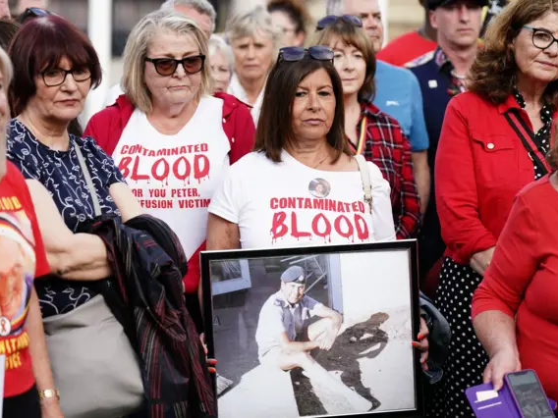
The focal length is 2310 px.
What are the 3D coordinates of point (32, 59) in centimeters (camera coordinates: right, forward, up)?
(-89, 838, 54)

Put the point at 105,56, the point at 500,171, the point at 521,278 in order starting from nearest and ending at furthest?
the point at 521,278 < the point at 500,171 < the point at 105,56

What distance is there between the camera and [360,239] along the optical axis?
9.48 meters

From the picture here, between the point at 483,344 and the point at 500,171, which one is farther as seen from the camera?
the point at 500,171

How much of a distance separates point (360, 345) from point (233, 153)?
1.83 meters

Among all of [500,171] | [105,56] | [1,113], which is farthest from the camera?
[105,56]

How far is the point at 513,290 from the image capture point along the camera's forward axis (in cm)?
827

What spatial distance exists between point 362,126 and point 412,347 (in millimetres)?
3171

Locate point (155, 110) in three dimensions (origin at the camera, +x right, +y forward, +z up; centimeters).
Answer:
(-56, 1057, 45)

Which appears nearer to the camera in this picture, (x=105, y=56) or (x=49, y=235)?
(x=49, y=235)

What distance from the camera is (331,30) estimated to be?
12.4 metres

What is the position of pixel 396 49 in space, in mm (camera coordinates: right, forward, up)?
(788, 15489, 1071)

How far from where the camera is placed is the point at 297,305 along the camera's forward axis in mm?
8781

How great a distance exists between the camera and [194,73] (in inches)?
410

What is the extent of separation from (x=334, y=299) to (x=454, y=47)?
5604mm

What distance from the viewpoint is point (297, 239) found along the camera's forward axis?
30.8 ft

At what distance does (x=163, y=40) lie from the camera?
408 inches

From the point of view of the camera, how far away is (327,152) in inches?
396

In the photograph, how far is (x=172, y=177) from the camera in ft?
33.2

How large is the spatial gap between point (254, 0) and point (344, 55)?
1483cm

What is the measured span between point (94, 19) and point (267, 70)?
43.3 ft

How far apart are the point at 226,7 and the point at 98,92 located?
3.58 m

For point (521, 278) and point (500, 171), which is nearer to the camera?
point (521, 278)
